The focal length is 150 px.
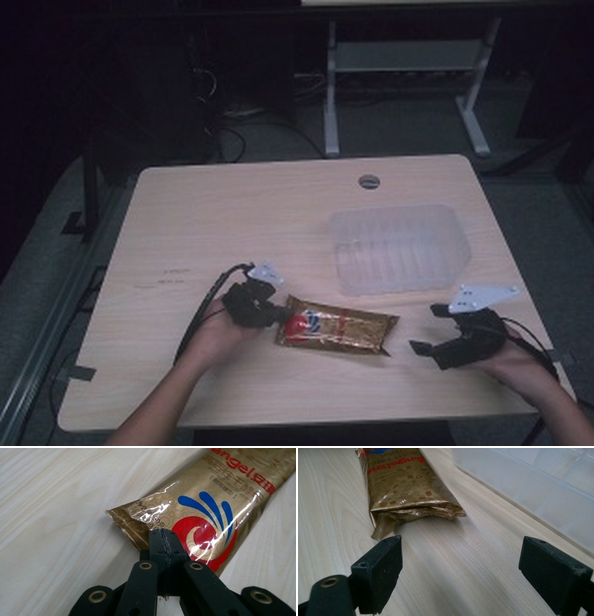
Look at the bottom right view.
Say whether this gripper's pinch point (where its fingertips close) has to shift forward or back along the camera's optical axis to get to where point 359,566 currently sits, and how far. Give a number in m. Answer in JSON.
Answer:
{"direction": "back", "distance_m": 0.053}

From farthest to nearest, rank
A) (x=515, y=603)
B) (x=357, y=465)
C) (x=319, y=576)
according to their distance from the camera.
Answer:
(x=357, y=465) > (x=319, y=576) > (x=515, y=603)

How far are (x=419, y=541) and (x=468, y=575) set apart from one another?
2.22 inches

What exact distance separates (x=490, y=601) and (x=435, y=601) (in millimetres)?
43

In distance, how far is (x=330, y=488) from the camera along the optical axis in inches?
7.84

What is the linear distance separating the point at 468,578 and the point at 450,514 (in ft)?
0.193

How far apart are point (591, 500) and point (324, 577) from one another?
216 mm

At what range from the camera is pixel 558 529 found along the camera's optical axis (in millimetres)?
134

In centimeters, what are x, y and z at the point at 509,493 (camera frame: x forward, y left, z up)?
(15.5, -6.5, 4.0)

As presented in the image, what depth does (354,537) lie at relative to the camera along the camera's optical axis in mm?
155

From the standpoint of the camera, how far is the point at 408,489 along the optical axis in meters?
0.147

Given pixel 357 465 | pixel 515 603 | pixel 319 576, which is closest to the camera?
pixel 515 603

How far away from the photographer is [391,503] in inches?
5.48

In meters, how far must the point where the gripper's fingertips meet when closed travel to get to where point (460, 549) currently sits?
0.030

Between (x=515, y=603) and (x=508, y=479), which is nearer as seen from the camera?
(x=515, y=603)

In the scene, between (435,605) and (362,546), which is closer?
(435,605)

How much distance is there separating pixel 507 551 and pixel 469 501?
69mm

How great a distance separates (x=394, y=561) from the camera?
8.2 cm

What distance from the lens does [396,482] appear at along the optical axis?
0.502 ft

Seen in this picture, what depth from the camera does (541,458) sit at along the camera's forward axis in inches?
7.79

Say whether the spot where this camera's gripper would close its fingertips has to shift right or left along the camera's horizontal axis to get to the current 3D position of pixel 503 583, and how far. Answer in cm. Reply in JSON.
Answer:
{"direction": "right", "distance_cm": 3.8}

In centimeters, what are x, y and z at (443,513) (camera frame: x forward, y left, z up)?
(14.3, 0.2, 1.7)

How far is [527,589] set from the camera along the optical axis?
0.388 feet

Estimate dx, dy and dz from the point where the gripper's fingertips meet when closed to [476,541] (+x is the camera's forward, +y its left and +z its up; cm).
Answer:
(3.1, -2.0, -0.2)

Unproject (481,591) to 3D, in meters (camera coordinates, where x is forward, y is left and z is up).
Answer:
(0.120, -0.028, -0.047)

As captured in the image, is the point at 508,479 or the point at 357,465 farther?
the point at 357,465

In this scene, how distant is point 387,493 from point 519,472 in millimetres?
120
